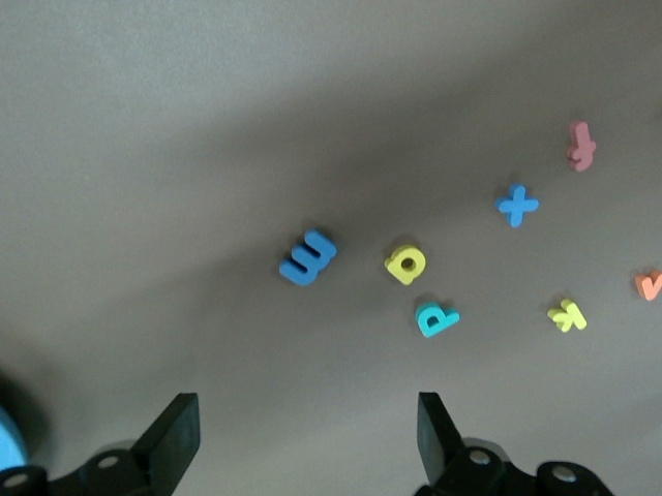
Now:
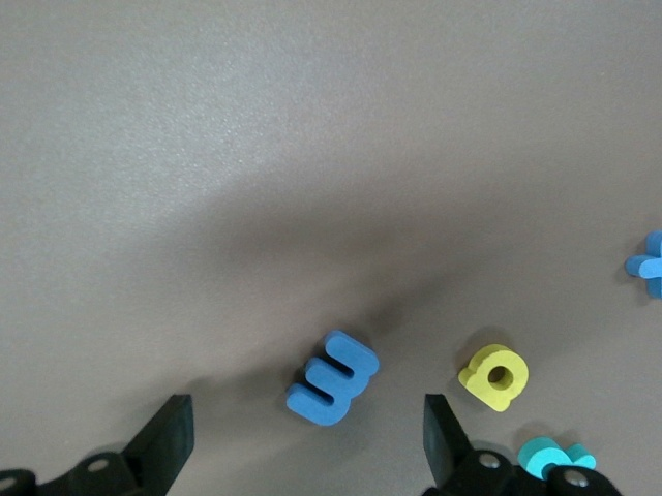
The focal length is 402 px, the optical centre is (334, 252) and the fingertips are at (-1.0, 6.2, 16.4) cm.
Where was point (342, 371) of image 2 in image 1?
[314, 254]
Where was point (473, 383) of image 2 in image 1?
[392, 267]
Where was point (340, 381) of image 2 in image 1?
[312, 260]
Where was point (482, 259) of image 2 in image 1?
[405, 189]
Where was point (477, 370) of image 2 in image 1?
[394, 259]
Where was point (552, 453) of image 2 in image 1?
[435, 310]
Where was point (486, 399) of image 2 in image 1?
[399, 277]
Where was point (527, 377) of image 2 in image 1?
[424, 265]
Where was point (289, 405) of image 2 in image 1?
[280, 272]
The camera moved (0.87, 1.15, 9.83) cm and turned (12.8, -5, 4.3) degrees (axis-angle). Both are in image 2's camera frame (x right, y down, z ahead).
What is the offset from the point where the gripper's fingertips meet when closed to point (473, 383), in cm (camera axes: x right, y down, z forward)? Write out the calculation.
In image 1: (392, 267)
Lens distortion: small
Corrected for the turn = (392, 267) rotated by (-12.8, 5, -4.3) degrees = (436, 354)
Shift in x = 436 - 473 = -37 px
Pixels from centre = 436 - 334 = 102 px
Depth = (focal length × move right - pixels from centre × move ahead) / shift = (402 × 0.87 - 102 × 9.83) / (-37) = (349.74 - 1002.66) / (-37) = -652.92 / (-37) = 17.6 cm
Right of the camera = (x - centre x) × depth / focal length = (473 - 334) × 17.6 / 402 = 6.1 cm
Down from the camera = (y - centre y) × depth / focal length = (383 - 252) × 17.6 / 402 = 5.7 cm
Offset = (right, down, depth) - fingertips = (6.1, 5.7, 17.6) - (-1.0, 6.2, 16.4) = (7.1, -0.5, 1.2) cm
If I closed now, would that point be between the fingertips? no
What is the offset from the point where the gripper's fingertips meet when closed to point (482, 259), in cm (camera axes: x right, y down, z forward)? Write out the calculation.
In image 1: (405, 189)
Lens distortion: small
Corrected for the turn = (405, 189) rotated by (-12.8, 5, -4.3) degrees = (439, 272)
Shift in x = 439 - 482 = -43 px
Pixels from centre = 439 - 334 = 105 px
Depth = (focal length × move right - pixels from centre × move ahead) / shift = (402 × 0.87 - 105 × 9.83) / (-43) = (349.74 - 1032.15) / (-43) = -682.41 / (-43) = 15.9 cm
Right of the camera = (x - centre x) × depth / focal length = (482 - 334) × 15.9 / 402 = 5.9 cm
Down from the camera = (y - centre y) × depth / focal length = (259 - 252) × 15.9 / 402 = 0.3 cm
Offset = (right, down, depth) - fingertips = (5.9, 0.3, 15.9) - (-1.0, 6.2, 16.4) = (6.9, -5.9, -0.5) cm
If I closed now, would that point be between the fingertips? no
